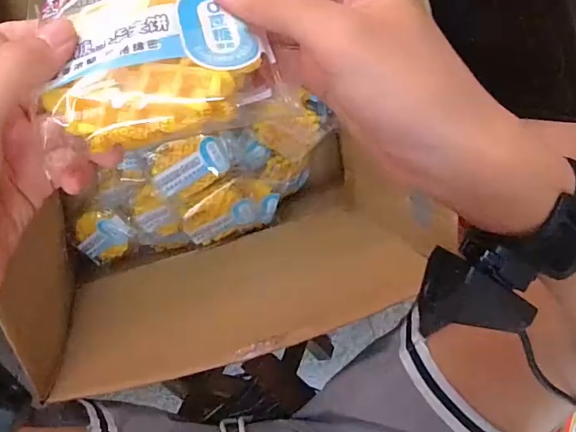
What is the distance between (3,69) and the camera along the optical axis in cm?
14.8

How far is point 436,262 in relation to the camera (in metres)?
0.242

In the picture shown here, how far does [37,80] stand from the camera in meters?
0.162

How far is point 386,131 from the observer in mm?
182

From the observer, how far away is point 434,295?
0.770ft
